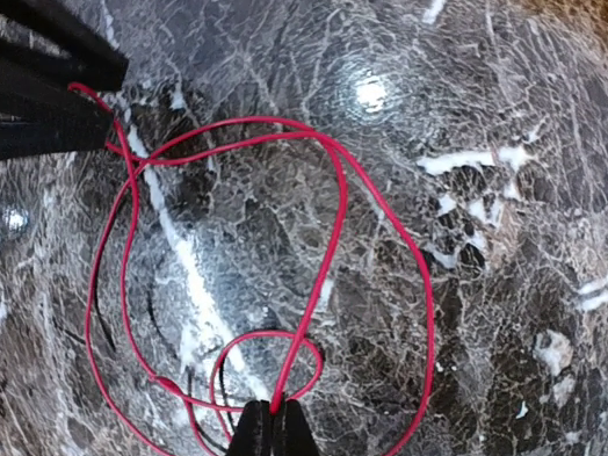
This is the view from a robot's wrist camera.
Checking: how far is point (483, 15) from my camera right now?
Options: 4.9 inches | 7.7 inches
4.9 inches
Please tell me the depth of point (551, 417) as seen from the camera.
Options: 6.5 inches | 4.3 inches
4.3 inches
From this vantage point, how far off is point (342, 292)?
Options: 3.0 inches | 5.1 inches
5.1 inches
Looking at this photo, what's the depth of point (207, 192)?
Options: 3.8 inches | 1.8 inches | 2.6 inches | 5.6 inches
5.6 inches
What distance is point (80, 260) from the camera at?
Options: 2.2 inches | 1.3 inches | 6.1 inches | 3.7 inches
6.1 inches
